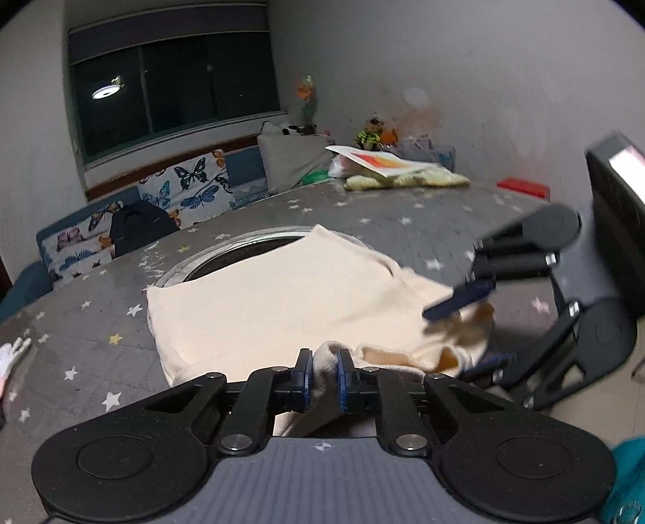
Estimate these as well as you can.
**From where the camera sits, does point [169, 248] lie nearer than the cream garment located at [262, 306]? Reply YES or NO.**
NO

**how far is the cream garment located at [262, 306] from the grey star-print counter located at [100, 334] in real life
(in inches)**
around 8.9 in

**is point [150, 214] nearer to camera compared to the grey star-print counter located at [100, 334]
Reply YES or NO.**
NO

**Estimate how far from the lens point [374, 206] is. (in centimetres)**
around 56.6 cm

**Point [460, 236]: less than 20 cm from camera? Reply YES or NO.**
NO

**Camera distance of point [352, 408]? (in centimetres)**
around 10.3 cm

